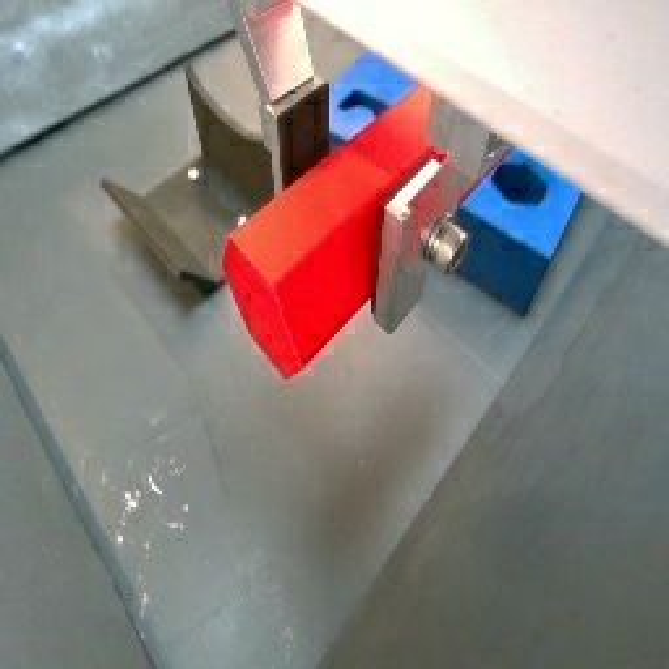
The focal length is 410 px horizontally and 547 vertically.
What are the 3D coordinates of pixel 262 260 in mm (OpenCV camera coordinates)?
(-17, -15, 108)

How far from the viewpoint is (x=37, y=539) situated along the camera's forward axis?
0.22m

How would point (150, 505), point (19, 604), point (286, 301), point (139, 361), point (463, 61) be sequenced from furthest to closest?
1. point (139, 361)
2. point (150, 505)
3. point (19, 604)
4. point (286, 301)
5. point (463, 61)

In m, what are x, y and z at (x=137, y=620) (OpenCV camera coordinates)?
(-0.106, 0.121, 0.227)

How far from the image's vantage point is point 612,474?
0.590 feet

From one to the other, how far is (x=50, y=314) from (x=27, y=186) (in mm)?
145

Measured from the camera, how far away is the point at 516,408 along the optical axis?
0.26 m

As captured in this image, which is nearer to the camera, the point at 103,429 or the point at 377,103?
the point at 103,429

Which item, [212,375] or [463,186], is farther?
[212,375]

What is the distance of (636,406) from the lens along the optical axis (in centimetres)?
19.9

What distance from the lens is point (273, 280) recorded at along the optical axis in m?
0.10

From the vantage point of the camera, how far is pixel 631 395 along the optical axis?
0.21 m

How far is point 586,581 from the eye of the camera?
0.15 meters

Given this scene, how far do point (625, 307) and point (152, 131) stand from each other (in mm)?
452

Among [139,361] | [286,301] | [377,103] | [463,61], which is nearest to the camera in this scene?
[463,61]

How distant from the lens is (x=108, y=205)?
1.278ft

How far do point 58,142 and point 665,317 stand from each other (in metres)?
0.55

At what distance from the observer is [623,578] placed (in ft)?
0.48

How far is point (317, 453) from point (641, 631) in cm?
17.7

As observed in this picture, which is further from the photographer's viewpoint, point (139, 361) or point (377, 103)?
point (377, 103)

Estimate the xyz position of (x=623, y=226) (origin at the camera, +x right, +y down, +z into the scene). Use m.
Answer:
(0.247, -0.068, 0.337)

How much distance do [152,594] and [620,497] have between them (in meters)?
0.24

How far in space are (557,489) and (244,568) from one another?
0.563 feet
